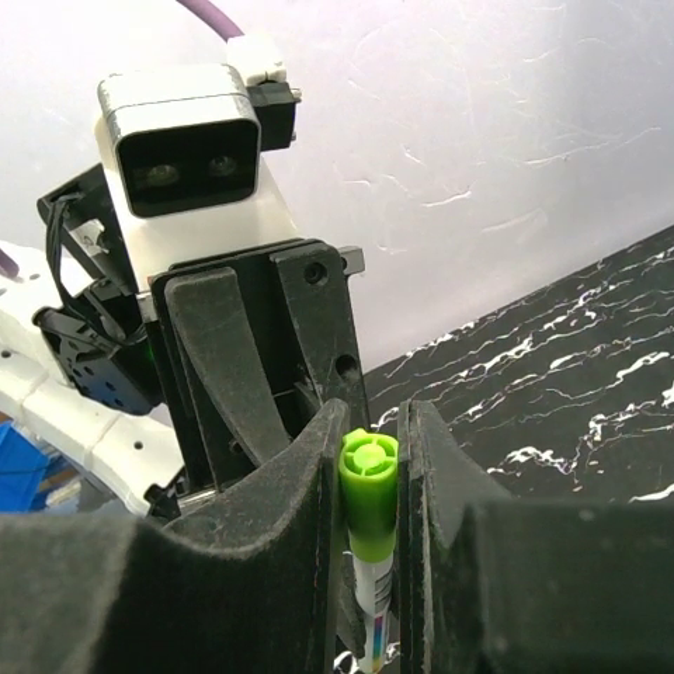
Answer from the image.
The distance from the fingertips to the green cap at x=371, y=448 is 27 mm.
